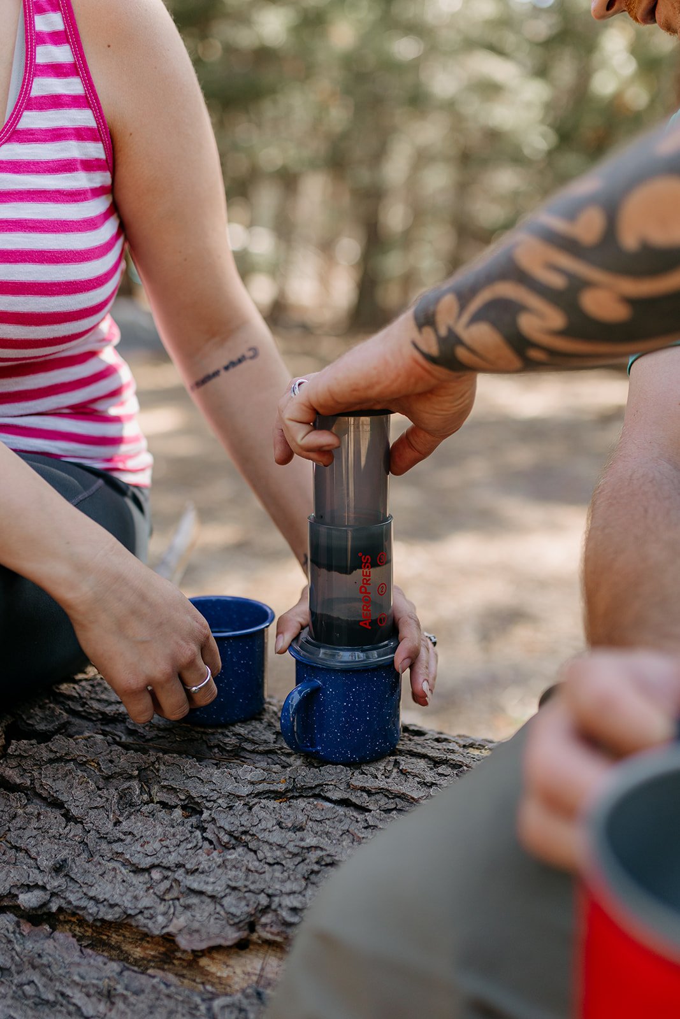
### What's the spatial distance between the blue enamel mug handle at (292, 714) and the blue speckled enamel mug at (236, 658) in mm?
96 mm.

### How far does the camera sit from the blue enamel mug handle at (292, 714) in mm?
991 mm.

